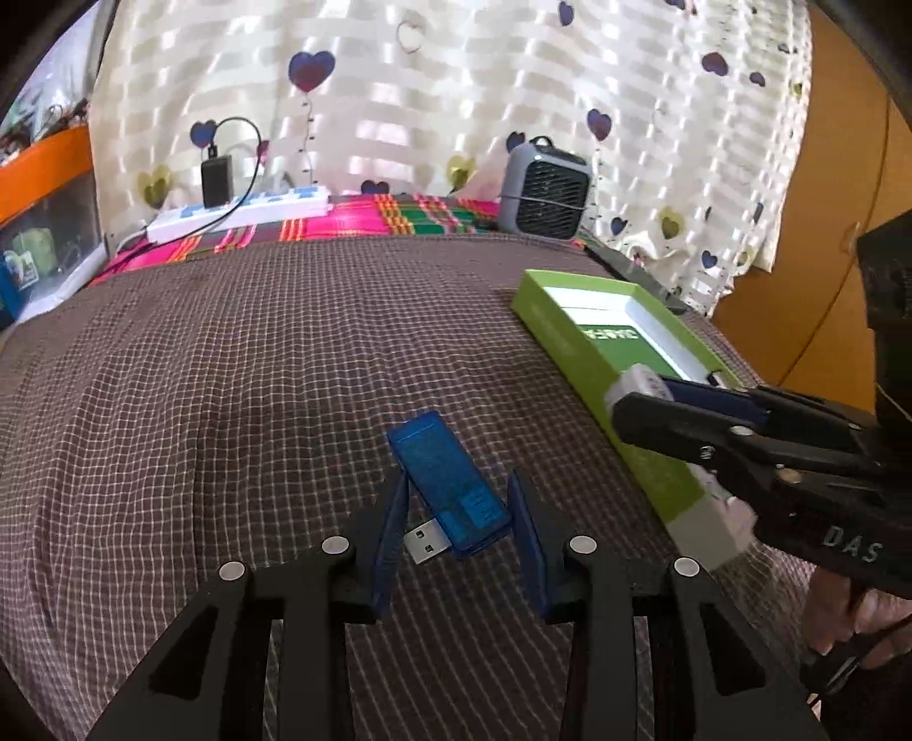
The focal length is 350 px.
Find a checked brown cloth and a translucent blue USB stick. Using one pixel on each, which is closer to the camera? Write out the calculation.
Checked brown cloth: at (228, 399), depth ≈ 16.8 cm
Translucent blue USB stick: at (448, 485), depth ≈ 11.2 cm
Depths: 11.2 < 16.8
Closer to the camera: translucent blue USB stick
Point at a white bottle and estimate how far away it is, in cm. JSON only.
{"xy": [639, 388], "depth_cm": 11.6}
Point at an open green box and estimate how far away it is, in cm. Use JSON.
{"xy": [570, 342], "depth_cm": 21.9}
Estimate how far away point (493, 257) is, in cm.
35.7
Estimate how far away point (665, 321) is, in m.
0.287
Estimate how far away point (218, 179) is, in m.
0.305
